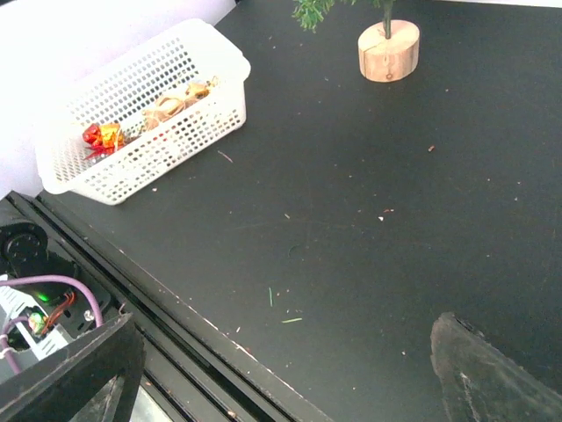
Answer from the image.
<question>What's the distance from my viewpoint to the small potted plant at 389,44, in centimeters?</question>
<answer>53 cm</answer>
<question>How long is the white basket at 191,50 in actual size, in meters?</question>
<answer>0.35 m</answer>
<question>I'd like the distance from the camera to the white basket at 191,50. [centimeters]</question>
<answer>66 cm</answer>
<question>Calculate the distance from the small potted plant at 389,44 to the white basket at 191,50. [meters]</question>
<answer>0.37 m</answer>
